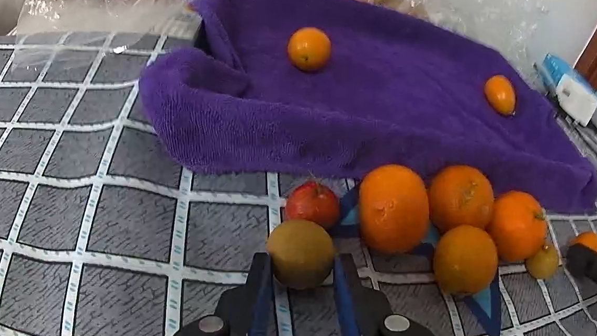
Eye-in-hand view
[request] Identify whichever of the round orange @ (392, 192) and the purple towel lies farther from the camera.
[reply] the purple towel
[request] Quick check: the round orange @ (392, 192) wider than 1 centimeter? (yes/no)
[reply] Yes
